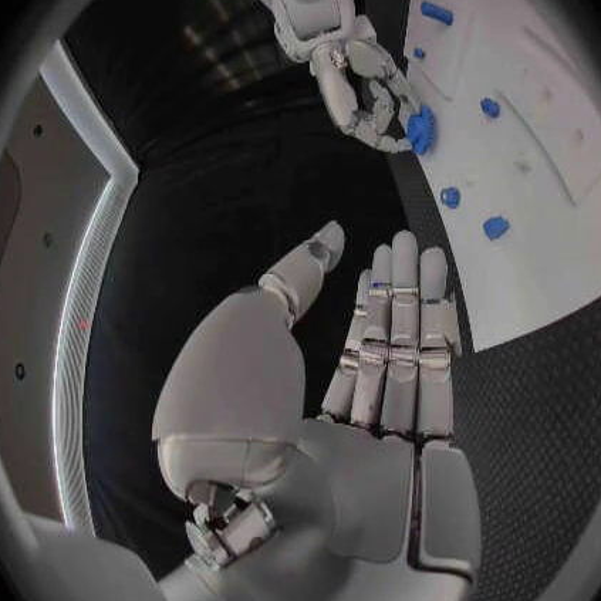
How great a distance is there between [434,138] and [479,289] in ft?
0.636

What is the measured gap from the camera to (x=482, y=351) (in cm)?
16.3

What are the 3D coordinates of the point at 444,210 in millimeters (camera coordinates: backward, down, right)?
(-224, -107, 206)

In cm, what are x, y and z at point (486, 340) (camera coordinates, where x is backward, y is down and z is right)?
(-15.5, 3.4, 20.9)

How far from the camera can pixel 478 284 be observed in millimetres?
168

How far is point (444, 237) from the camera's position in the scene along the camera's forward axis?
237 millimetres

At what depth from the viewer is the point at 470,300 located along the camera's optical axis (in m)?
0.183

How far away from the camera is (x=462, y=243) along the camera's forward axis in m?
0.191

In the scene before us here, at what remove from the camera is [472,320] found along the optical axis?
0.594 ft

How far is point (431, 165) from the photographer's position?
0.236 meters

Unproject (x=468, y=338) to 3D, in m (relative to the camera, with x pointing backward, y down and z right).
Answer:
(-0.189, 0.038, 0.214)

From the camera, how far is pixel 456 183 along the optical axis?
7.21 inches

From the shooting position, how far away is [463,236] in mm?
186
